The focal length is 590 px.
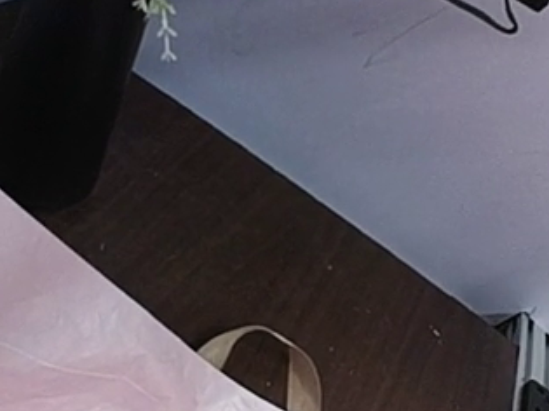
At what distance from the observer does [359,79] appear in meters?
0.60

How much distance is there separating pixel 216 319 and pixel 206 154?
19.7 cm

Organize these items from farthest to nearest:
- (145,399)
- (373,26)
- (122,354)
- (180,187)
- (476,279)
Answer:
1. (476,279)
2. (373,26)
3. (180,187)
4. (145,399)
5. (122,354)

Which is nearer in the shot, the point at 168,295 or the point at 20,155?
the point at 20,155

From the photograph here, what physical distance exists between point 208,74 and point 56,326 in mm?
464

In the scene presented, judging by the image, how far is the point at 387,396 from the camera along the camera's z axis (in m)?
0.46

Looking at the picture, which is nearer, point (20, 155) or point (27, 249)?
point (27, 249)

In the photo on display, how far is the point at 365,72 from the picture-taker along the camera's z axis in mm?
591

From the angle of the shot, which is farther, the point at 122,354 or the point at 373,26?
the point at 373,26

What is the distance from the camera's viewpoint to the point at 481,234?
619 mm

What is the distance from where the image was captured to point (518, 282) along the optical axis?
628 millimetres

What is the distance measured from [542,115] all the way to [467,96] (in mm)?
78

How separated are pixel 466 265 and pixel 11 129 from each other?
1.624 ft

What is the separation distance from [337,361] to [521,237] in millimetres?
279

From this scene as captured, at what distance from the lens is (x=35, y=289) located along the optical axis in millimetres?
229

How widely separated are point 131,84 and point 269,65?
0.15 metres

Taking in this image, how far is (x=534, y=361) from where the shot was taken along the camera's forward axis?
1.920 feet

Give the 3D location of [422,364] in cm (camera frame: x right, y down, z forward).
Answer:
(13.3, 14.2, 50.1)

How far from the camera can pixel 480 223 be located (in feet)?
2.02

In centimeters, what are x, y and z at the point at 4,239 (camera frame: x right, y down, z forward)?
(-10.4, 1.2, 20.9)

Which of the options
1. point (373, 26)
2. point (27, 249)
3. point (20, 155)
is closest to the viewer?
point (27, 249)

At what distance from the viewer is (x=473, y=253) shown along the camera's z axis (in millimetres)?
633

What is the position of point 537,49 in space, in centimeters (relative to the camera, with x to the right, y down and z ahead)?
(25.0, -15.3, 51.2)
